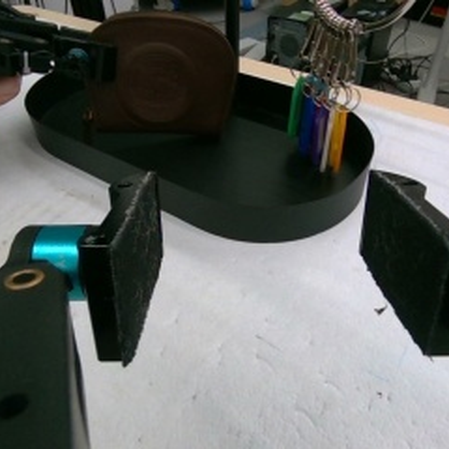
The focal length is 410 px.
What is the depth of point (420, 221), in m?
0.09
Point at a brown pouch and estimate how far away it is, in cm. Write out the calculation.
Position in the image: (167, 96)
Opposite edges: (117, 70), (235, 75)
Size in pixels = √((235 - 117)² + (75 - 70)²) = 118 px
Actual size ≈ 8.6 cm
Depth = focal length × actual size / size in pixels = 410 × 8.6 / 118 = 29.9 cm
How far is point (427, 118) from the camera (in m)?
0.38
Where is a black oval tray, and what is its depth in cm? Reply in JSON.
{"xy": [242, 188], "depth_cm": 29.0}
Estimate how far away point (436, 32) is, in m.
2.30
